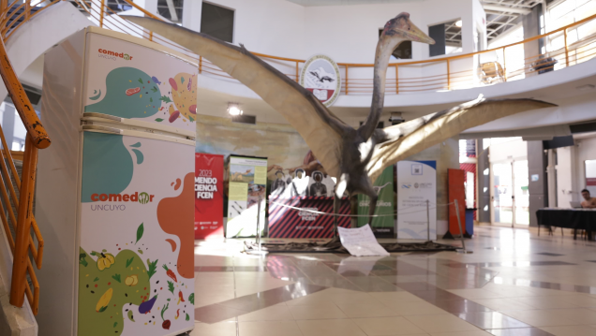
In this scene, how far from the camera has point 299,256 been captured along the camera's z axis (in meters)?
6.05

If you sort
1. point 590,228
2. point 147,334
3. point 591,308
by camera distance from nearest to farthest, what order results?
point 147,334 < point 591,308 < point 590,228

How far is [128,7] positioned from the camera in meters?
10.3

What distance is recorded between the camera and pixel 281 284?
397 cm

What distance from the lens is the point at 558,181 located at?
13.0 metres

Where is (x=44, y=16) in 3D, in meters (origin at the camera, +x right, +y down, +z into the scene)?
(-3.01, -1.80, 4.51)

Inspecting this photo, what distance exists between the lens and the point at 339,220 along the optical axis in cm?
1030

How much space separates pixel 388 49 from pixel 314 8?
213 inches

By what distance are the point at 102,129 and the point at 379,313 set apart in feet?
7.77

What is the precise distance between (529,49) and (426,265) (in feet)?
35.0

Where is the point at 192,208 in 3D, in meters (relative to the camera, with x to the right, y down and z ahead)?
(-0.65, 0.25, 2.36)

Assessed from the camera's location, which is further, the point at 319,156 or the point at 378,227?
the point at 378,227

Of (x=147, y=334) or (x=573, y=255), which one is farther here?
(x=573, y=255)

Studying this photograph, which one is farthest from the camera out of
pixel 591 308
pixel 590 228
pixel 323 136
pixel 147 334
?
pixel 590 228

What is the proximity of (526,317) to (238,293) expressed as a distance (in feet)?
7.82

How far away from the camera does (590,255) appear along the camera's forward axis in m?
6.75

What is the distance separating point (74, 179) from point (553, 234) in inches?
519

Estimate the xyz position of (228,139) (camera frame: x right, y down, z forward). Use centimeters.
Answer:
(-184, -74, 1000)

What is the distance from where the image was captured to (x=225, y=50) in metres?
4.96

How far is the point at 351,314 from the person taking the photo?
2.97 m

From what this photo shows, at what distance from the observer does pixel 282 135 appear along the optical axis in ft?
34.8

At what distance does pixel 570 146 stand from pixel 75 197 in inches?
577

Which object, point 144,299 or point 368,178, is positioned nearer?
point 144,299
